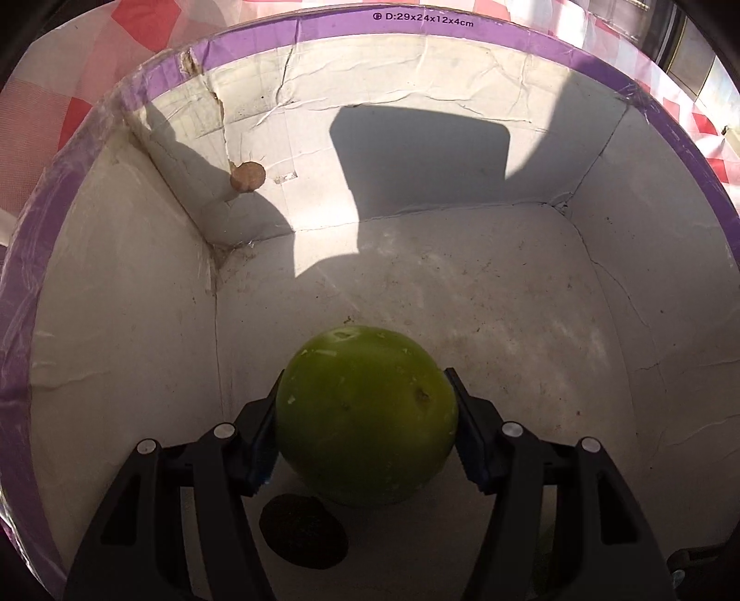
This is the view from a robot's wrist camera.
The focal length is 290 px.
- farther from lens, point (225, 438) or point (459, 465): point (459, 465)
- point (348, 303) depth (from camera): 14 centimetres
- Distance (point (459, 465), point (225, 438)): 10 centimetres
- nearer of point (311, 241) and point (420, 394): point (420, 394)
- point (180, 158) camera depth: 8 centimetres
